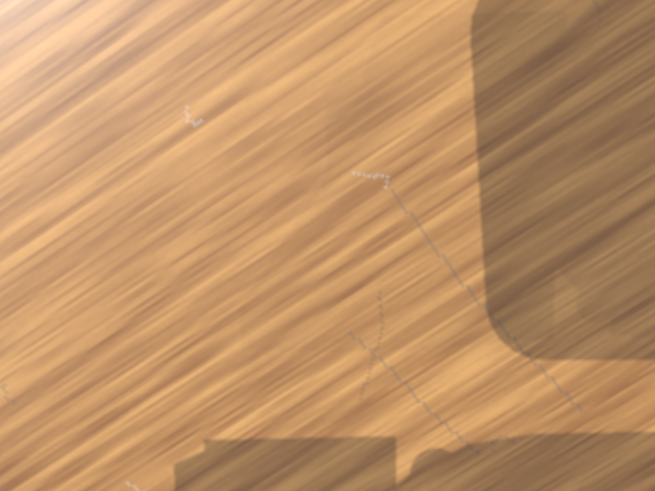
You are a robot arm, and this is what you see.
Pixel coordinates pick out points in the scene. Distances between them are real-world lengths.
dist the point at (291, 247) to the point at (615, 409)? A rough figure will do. About 4 centimetres, straight-line.
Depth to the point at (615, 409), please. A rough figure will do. 15 centimetres, roughly.
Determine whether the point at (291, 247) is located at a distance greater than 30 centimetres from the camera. no
